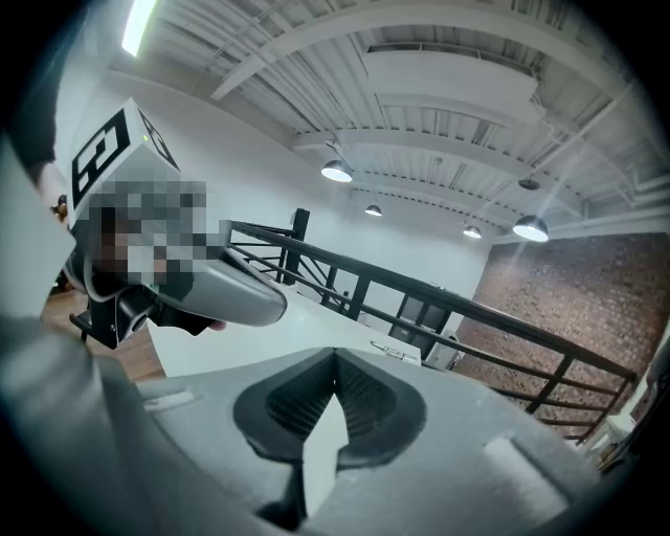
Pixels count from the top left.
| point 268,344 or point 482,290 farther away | point 482,290 |
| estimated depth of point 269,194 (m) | 3.24 |
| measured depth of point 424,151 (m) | 1.91 |
